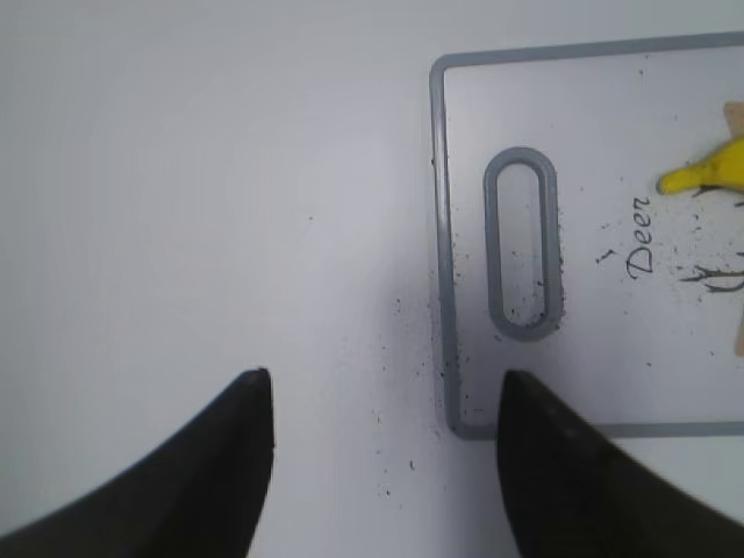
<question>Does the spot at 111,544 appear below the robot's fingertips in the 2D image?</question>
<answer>yep</answer>
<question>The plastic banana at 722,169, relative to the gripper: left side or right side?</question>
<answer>right</answer>
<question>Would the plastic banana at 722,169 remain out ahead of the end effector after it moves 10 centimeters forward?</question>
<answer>yep</answer>
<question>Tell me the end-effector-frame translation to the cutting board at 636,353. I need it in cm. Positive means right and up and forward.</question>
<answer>[14.1, -8.7, 18.0]</answer>
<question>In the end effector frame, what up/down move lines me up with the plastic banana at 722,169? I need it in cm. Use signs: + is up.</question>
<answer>1.4</answer>
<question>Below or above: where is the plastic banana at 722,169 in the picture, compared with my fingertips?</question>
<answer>above</answer>
